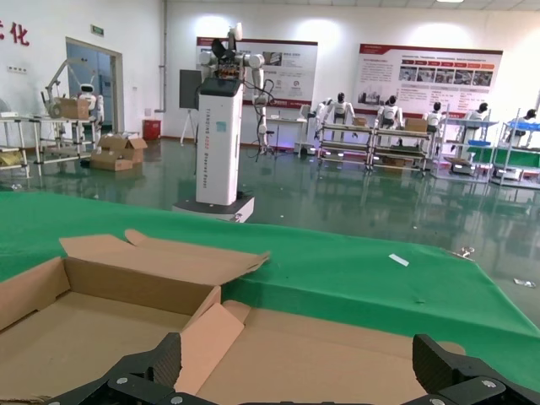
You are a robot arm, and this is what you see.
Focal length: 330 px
### From the camera, how far is the lid at x=337, y=355?
(1) 0.1 m
(2) 0.2 m
(3) 0.4 m
3

### If I'm looking through this camera, how far away is the surface at x=364, y=63?
(1) 11.1 m
(2) 20.2 m
(3) 6.1 m
(4) 36.8 m
3

### Depth reading at the surface at x=445, y=286?
(1) 1.0 m
(2) 0.6 m
(3) 0.3 m
(4) 0.2 m
2

### Is the distance from the camera to the surface at x=393, y=132 greater than the distance to the surface at x=47, y=202?
(1) Yes
(2) No
1

### From where this photo was taken, how far away is the surface at x=194, y=78?
(1) 3.3 m
(2) 1.7 m
(3) 6.4 m
3

